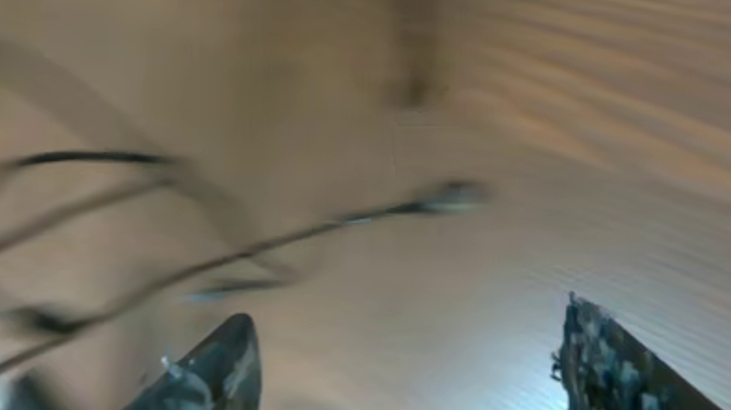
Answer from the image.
1. Compute the depth of the spot at pixel column 384, row 97 in camera coordinates.
About 362 mm
2. hey which is further back, the spot at pixel column 108, row 2 or the spot at pixel column 724, row 234
The spot at pixel column 108, row 2
3. how much further back is the spot at pixel column 134, row 104 compared to the spot at pixel column 512, row 277
About 252 mm
4. Compared with the spot at pixel column 334, row 95, is the spot at pixel column 64, row 13 farther from the camera?
Yep
5. distance from the spot at pixel column 512, row 277 to the spot at pixel column 384, row 97?
About 133 mm
